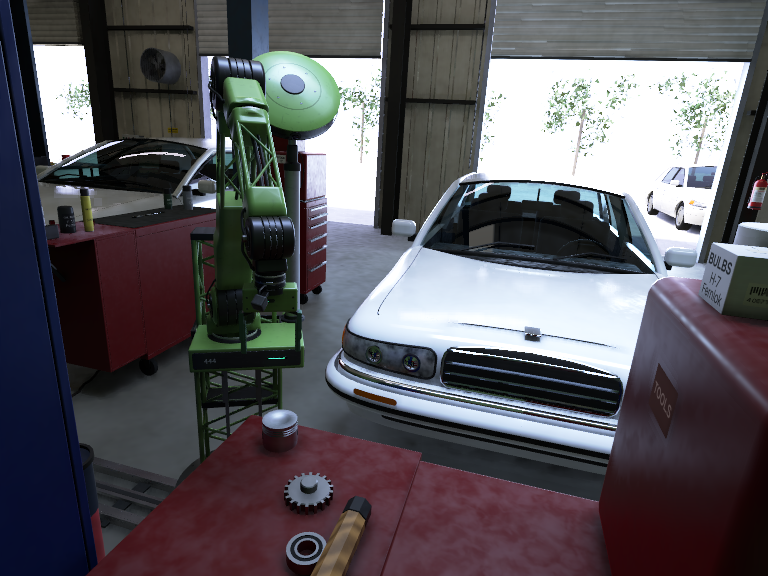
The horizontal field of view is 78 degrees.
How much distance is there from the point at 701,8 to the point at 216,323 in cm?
807.4

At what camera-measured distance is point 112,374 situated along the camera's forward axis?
307.9 cm

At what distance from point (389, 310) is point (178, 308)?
1.670 meters

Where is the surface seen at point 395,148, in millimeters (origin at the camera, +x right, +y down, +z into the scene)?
(188, -2286, 7732)

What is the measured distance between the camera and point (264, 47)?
14.222ft

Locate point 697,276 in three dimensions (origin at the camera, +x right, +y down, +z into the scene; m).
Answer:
(4.374, -0.160, 6.584)

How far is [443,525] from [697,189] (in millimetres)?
12185

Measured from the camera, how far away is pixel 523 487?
104.1cm

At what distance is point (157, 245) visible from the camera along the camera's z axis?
2.920m

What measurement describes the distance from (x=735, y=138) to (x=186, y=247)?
7656mm

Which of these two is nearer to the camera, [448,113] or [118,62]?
[448,113]

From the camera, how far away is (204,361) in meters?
1.472

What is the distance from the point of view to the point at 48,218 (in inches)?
134.97

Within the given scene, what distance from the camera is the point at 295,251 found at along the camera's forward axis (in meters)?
1.650

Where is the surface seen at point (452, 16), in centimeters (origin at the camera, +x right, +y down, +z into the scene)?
(108.7, -430.8, 748.7)

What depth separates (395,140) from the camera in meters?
7.697

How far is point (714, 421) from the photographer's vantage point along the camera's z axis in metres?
0.516

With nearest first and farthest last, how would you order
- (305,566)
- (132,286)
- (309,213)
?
(305,566), (132,286), (309,213)

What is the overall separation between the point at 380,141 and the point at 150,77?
458.1 cm

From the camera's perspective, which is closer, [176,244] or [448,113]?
[176,244]

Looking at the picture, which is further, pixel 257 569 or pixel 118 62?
pixel 118 62

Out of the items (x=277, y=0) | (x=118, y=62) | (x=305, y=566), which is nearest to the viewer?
(x=305, y=566)

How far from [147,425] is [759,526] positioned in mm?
2747
